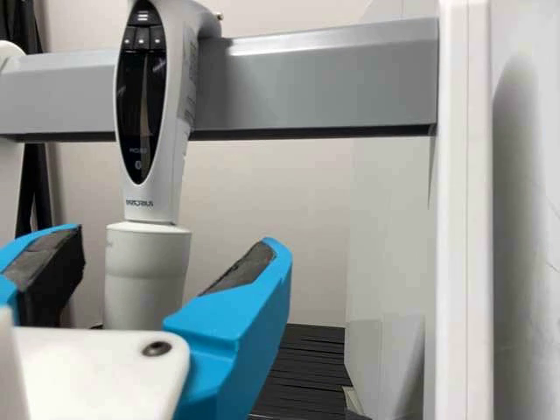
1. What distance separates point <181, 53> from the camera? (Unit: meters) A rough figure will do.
The camera is separated from point <181, 53> by 0.17 meters.
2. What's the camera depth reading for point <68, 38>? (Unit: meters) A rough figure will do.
As far as I can tell, point <68, 38> is 0.94 meters from the camera.
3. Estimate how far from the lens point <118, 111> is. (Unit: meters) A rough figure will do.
The z-distance from the camera to point <118, 111> is 0.17 meters.
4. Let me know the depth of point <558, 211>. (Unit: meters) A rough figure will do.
The camera depth at point <558, 211> is 0.16 meters.
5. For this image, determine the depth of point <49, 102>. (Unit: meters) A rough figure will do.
The camera is separated from point <49, 102> by 0.22 meters.
